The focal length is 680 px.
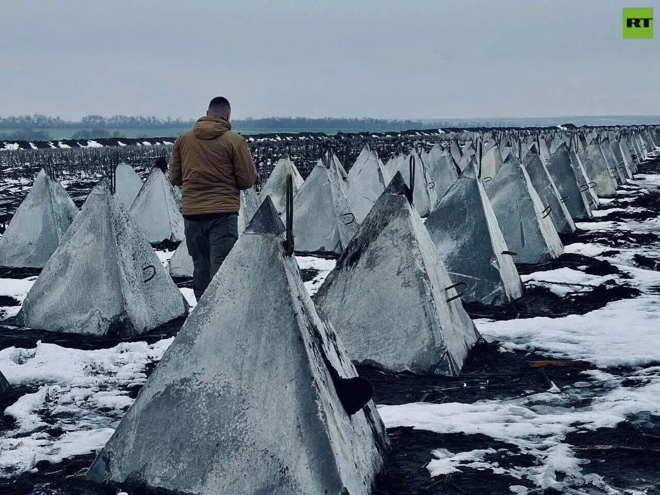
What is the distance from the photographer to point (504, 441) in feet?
14.4

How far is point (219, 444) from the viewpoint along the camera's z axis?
3.35 m

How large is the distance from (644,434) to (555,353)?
76.2 inches

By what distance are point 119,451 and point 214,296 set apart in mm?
947

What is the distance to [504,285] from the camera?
7934 millimetres

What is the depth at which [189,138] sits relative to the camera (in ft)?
19.5

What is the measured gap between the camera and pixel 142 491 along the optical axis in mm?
3430

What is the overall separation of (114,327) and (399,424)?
141 inches

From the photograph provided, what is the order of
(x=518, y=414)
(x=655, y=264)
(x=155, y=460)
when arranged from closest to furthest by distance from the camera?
(x=155, y=460), (x=518, y=414), (x=655, y=264)

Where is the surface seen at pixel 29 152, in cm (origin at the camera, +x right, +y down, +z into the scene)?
(-2439, -773, 5509)

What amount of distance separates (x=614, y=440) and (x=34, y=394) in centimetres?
424

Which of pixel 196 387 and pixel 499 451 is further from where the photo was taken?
pixel 499 451

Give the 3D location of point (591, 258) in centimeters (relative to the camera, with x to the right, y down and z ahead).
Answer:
(428, 17, 1111)

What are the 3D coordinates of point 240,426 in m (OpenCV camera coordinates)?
(-0.44, 0.88, 3.34)

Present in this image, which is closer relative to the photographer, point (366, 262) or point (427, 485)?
point (427, 485)

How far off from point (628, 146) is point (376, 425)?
38.0 m

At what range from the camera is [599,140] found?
2992 centimetres

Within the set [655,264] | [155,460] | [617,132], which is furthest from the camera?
[617,132]

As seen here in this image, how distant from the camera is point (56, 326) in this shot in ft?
23.5

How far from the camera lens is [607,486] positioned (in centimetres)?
378

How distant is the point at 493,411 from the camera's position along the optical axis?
495cm

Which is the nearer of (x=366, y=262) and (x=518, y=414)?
(x=518, y=414)

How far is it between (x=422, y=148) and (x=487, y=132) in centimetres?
6122
